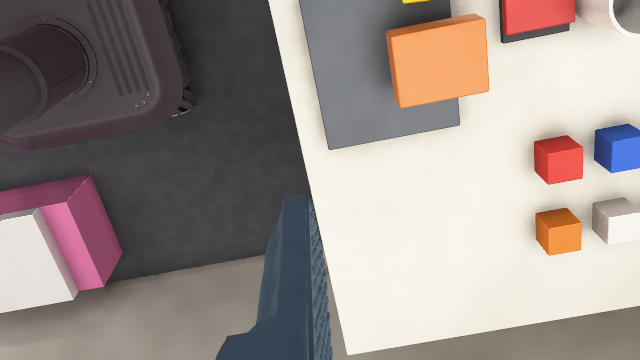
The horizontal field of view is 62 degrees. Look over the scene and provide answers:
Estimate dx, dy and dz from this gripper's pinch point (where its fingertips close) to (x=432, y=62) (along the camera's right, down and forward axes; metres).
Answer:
(0.121, -0.146, 0.363)

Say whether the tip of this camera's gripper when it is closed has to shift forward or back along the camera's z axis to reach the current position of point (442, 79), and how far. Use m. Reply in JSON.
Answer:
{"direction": "forward", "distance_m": 0.372}

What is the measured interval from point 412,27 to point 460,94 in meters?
0.090

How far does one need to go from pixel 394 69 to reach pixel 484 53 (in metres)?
0.096

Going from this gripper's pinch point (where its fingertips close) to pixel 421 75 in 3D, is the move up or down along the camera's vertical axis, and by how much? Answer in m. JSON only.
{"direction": "up", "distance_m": 0.133}

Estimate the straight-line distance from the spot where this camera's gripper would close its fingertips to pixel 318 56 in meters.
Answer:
0.455

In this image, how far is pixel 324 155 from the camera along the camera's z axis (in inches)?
27.53

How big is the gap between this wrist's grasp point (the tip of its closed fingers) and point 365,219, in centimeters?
54.4

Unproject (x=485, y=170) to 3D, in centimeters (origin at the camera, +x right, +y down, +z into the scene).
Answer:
(22.4, -1.3, 71.6)

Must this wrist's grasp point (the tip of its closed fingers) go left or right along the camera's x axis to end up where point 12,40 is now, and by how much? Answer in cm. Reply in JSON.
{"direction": "left", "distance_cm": 59.7}

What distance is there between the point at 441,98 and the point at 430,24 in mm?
80

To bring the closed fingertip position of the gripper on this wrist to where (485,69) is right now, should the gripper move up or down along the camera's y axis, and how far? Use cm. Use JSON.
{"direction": "up", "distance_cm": 14.0}

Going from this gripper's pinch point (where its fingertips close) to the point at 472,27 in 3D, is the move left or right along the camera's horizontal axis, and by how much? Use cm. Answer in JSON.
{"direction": "right", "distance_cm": 15.9}

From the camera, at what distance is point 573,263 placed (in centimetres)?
78.5

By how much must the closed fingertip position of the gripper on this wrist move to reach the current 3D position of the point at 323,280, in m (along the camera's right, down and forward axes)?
(0.002, 0.014, -0.021)

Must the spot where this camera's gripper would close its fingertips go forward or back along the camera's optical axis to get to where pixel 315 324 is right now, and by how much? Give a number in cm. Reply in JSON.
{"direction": "back", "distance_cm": 7.0}

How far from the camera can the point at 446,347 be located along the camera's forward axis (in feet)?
3.932

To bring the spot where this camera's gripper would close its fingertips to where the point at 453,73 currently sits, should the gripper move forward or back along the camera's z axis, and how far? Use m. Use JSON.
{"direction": "forward", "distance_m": 0.369}

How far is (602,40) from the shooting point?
0.647 m

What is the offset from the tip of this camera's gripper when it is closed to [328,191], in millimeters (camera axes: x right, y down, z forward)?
(12, -5, 519)
